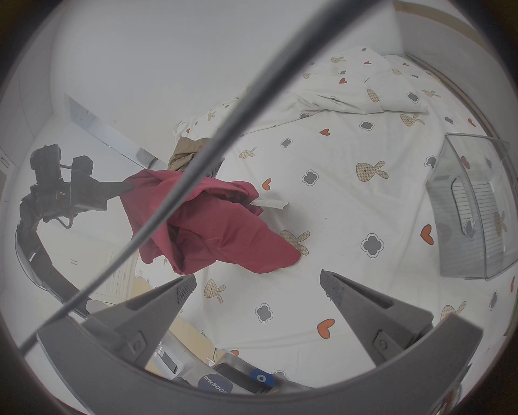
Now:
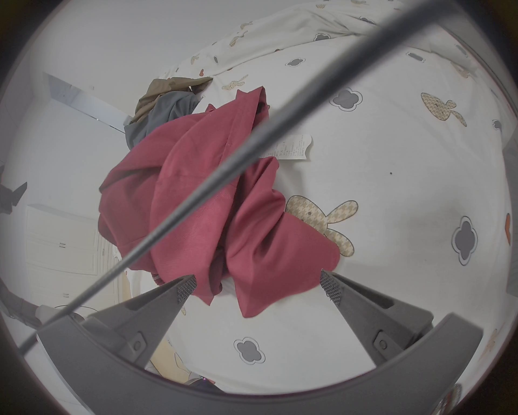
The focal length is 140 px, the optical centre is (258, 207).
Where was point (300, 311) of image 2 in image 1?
[288, 282]
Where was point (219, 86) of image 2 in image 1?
[237, 152]
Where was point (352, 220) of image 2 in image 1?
[307, 240]
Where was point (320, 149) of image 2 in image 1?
[295, 207]
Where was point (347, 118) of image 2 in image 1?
[309, 190]
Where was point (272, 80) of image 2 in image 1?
[272, 157]
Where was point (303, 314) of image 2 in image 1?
[289, 284]
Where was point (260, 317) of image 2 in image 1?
[269, 289]
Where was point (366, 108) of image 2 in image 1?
[319, 183]
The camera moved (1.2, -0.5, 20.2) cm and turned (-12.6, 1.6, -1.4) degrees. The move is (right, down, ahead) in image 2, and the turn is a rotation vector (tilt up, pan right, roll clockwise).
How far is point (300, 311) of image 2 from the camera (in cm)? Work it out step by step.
In image 1: (288, 282)
Lens distortion: too large to triangulate
Estimated depth: about 12.3 cm
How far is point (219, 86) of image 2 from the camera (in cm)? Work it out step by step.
In image 1: (237, 152)
Lens distortion: too large to triangulate
Estimated depth: about 35.2 cm
